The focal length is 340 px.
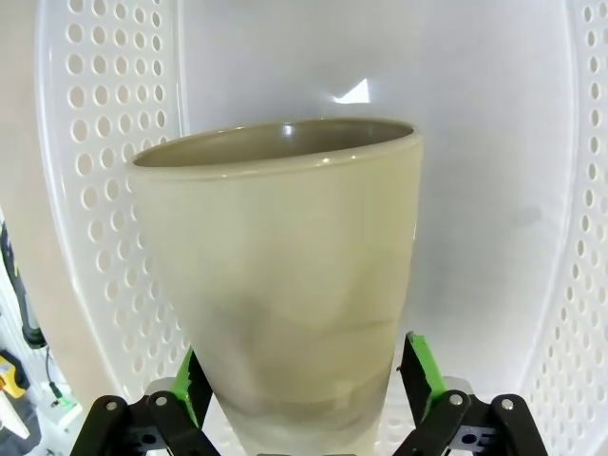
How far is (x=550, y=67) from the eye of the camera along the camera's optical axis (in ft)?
0.37

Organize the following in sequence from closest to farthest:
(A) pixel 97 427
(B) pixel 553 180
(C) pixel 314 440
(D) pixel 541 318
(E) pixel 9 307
(A) pixel 97 427 → (C) pixel 314 440 → (B) pixel 553 180 → (D) pixel 541 318 → (E) pixel 9 307

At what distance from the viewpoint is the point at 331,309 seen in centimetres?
7.9

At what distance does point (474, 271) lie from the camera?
0.499ft

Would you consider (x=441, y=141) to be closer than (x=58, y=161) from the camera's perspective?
No

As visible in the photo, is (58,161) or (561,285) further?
(561,285)

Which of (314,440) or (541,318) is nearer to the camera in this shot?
(314,440)

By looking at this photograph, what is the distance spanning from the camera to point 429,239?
0.495ft

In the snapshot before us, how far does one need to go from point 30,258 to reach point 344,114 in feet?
0.81

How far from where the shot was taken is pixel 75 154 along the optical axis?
94 mm

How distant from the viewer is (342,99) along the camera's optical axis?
0.449 feet

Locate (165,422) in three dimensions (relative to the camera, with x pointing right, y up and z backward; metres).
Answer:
(-0.038, -0.050, -0.081)

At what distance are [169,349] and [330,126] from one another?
0.12 meters

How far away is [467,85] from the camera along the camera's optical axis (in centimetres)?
12.5

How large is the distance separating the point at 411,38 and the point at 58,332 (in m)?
0.31

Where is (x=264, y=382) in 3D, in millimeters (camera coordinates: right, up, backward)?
(-11, -38, -87)

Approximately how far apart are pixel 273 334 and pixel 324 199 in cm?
3.4

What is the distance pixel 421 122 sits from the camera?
13.4 centimetres

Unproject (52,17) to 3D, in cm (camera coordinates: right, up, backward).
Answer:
(-8.0, 7.1, -7.1)

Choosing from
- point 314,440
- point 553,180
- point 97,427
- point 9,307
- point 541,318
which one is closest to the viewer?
point 97,427

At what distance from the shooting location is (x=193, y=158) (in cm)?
10.5

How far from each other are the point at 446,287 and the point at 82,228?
15.7cm

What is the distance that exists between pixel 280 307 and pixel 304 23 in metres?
0.12
